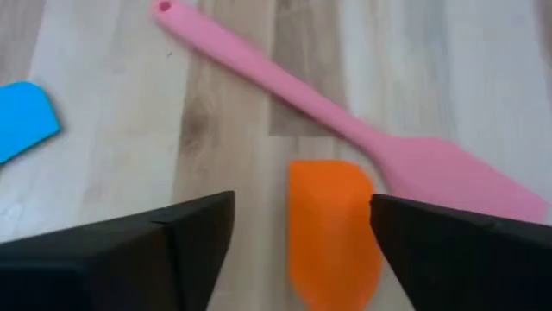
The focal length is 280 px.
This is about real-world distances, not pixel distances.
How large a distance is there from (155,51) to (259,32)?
2.22 inches

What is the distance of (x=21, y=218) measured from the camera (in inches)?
5.24

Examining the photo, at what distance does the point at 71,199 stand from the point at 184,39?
98 mm

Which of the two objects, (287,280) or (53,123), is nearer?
(287,280)

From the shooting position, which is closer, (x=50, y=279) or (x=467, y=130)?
(x=50, y=279)

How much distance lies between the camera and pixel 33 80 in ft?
0.491

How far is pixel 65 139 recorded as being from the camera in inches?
5.55

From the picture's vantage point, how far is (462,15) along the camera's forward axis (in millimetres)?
142

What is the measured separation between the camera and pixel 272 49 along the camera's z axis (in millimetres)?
144

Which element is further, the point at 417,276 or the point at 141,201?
the point at 141,201

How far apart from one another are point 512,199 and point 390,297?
0.068m

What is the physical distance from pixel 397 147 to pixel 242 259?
8.5 cm

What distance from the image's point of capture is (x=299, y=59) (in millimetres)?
142

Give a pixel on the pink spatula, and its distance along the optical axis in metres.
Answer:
(345, 136), 0.130 metres

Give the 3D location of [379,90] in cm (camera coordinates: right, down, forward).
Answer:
(5.0, -3.2, 13.5)

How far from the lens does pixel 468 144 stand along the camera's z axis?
127 mm

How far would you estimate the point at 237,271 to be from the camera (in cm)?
12.1

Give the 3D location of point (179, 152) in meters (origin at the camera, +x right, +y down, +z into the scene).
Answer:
(-0.047, -0.002, 0.135)
